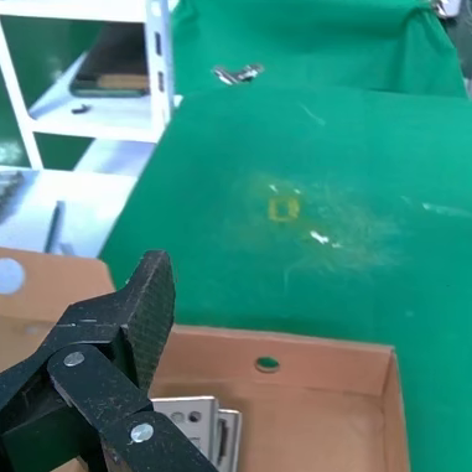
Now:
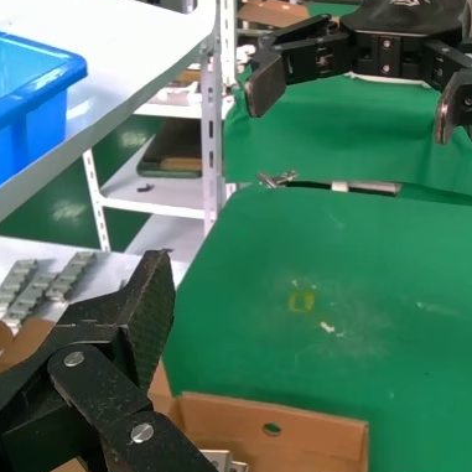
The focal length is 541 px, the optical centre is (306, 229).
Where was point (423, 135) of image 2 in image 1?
[396, 34]
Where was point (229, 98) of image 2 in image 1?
out of view
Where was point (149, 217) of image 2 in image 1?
[91, 142]
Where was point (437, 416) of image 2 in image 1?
[467, 334]
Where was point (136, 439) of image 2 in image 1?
on the gripper
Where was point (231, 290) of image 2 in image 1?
[195, 200]
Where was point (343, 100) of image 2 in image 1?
out of view
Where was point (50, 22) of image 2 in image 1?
out of view
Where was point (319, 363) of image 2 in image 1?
[314, 280]
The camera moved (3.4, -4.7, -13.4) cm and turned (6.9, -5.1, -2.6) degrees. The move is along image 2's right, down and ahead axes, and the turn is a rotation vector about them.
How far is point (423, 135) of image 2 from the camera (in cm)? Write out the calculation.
In image 1: (396, 34)
Lens distortion: small
With the camera's turn undone = (396, 34) rotated by (-6.9, 5.1, 2.6) degrees = (450, 107)
Shift in y = 107 − 135 = -28 px
Pixels from centre = 107 − 229 = -122 px
Depth = (focal length × move down − pixels from centre × move ahead) / shift = (541 × (-4.7) − (-122) × (-13.4)) / (-28) = (-2542.7 − 1634.8) / (-28) = -4177.5 / (-28) = 149.2 cm
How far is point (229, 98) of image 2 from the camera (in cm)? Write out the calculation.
In image 1: out of view, so can't triangulate
Depth ≈ 143.1 cm
